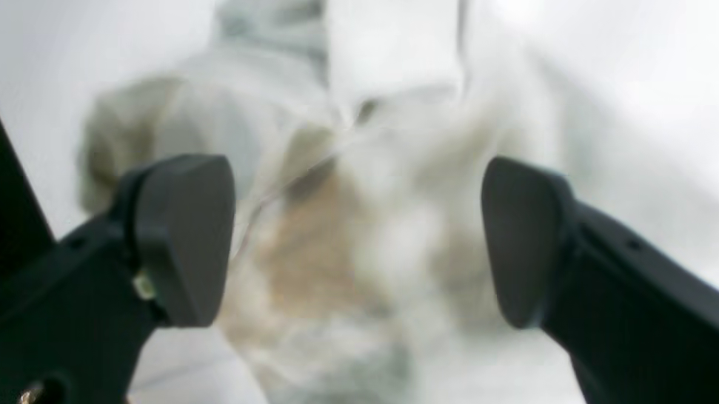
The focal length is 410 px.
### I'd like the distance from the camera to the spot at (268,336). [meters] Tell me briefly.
0.214 m, roughly.

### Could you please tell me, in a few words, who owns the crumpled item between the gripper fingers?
Sorry, the photo can't show that.

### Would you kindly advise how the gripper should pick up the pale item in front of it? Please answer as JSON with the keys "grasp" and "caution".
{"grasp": "Close the two fingers gently on a raised fold", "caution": "Lift slowly, as it looks thin and may slip or tear"}

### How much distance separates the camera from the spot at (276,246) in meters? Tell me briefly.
Around 0.216 m.

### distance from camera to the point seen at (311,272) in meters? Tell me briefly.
0.212 m or so.

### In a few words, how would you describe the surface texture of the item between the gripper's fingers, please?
Crumpled and creased, with soft folds.

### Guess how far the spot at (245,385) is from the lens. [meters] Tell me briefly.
Roughly 0.220 m from the viewpoint.

